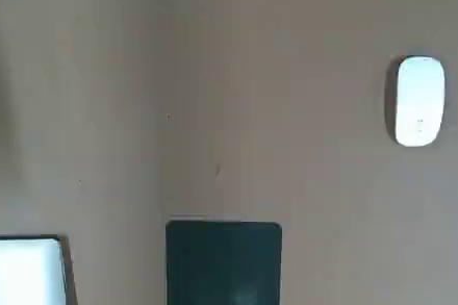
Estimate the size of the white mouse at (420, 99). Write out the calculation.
Real size ~ 11.2 cm
Edges: (420, 56), (420, 146)
Apparent size = 146 - 56 = 90 px
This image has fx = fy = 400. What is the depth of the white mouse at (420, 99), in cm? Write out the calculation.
Distance = focal length * real size / apparent size = 400 * 11.2 / 90 = 49.8 cm
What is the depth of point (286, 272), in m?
0.58
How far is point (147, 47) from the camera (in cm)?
52.8
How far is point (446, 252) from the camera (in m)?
0.56
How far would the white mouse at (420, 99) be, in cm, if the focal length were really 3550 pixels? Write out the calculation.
Distance = focal length * real size / apparent size = 3550 * 11.2 / 90 = 441.8 cm
